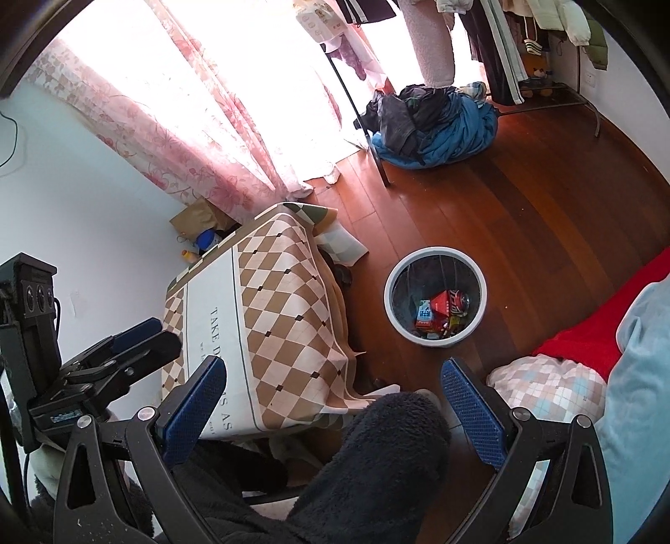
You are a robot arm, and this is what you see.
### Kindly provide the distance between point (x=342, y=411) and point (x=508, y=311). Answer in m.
Approx. 0.624 m.

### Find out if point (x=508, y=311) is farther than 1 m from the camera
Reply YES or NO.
NO.

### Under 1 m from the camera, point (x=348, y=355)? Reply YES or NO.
YES.

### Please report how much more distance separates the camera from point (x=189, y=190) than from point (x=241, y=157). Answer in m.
Approx. 0.194 m.

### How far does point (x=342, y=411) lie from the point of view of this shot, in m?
Approx. 0.434 m.

